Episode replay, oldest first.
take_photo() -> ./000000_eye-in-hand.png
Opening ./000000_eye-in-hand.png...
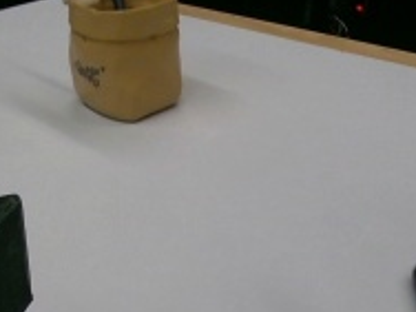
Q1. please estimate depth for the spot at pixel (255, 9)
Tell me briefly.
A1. It's roughly 63.1 inches from the lens.

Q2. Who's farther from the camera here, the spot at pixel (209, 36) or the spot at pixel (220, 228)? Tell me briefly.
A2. The spot at pixel (209, 36), it's more distant.

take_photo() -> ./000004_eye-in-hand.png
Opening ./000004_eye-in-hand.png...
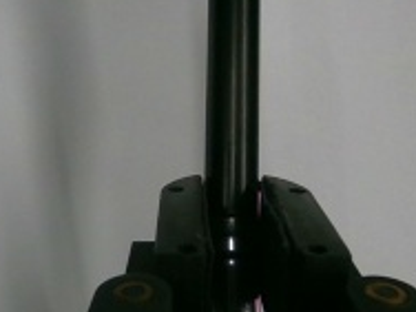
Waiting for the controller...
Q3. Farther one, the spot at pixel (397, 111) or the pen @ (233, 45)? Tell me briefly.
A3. The spot at pixel (397, 111) is the farther one.

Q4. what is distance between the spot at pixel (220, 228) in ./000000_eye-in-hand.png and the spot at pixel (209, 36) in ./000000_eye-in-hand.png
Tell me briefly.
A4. They're about 12.2 inches apart.

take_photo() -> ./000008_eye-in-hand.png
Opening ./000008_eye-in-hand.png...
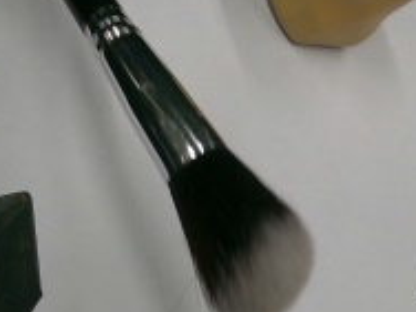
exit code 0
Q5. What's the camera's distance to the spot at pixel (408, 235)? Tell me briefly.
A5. Depth: 10.9 inches.

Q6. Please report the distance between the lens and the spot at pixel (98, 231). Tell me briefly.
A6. The spot at pixel (98, 231) sits about 7.6 inches away.

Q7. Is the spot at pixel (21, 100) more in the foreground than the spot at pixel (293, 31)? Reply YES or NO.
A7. YES

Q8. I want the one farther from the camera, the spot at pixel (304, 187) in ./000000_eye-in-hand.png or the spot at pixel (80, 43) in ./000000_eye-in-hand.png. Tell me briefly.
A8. Probably the spot at pixel (80, 43) in ./000000_eye-in-hand.png.

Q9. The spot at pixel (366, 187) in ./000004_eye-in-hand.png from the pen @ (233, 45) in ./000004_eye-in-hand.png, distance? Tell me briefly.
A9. I get 5.1 inches.

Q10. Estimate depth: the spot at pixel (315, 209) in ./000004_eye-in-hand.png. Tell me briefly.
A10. That's 3.5 inches.

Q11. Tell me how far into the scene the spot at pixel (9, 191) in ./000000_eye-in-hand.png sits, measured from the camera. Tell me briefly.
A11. Estimated at 10.6 inches.

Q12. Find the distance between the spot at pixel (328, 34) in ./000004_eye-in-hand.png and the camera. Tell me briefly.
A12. About 7.9 inches from the camera.

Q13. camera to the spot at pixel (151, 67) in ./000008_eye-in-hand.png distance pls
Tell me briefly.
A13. 4.4 inches, roughly.

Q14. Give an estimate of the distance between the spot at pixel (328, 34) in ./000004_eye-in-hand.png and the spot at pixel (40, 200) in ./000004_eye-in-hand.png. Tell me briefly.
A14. Close to 5.1 inches.

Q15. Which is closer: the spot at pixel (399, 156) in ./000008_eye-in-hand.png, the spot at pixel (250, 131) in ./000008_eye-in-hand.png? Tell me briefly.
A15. The spot at pixel (250, 131) in ./000008_eye-in-hand.png is in front.

